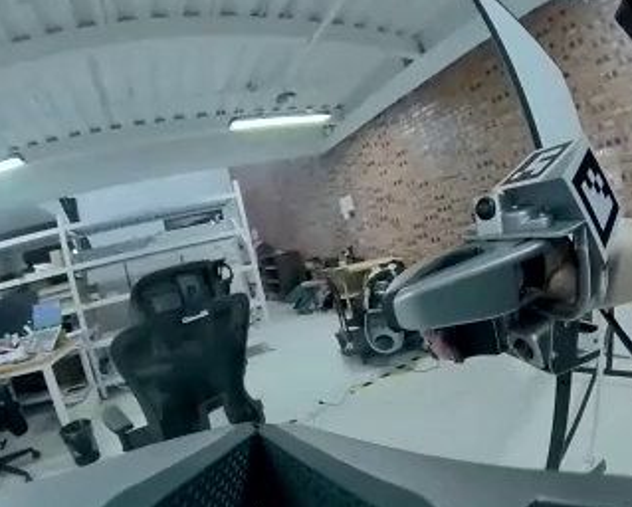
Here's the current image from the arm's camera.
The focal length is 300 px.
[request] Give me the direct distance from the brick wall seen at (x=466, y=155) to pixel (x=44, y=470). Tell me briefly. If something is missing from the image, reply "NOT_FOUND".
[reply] Around 14.2 ft.
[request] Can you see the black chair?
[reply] yes
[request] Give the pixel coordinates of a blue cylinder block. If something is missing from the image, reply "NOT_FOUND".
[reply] NOT_FOUND
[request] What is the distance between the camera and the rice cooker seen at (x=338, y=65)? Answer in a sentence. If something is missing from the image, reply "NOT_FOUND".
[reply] NOT_FOUND
